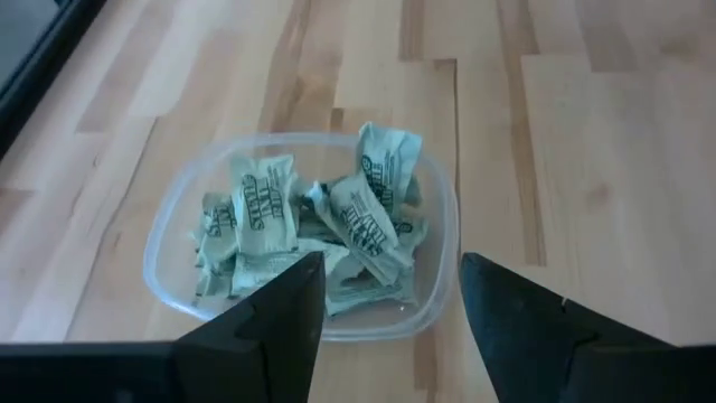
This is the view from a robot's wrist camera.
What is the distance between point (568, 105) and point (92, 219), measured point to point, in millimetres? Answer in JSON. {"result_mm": 327}
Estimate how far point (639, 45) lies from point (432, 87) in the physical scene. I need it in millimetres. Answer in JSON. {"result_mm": 141}
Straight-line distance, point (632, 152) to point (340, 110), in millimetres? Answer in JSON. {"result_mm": 183}
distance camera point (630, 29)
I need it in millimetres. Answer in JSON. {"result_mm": 250}
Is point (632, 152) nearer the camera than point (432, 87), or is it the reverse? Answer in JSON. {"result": "point (632, 152)"}
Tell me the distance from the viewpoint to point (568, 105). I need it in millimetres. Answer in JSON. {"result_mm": 229}
